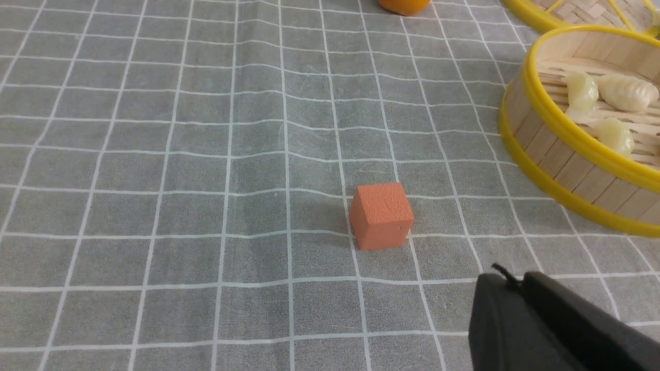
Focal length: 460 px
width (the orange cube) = 49 mm
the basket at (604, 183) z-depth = 373 mm
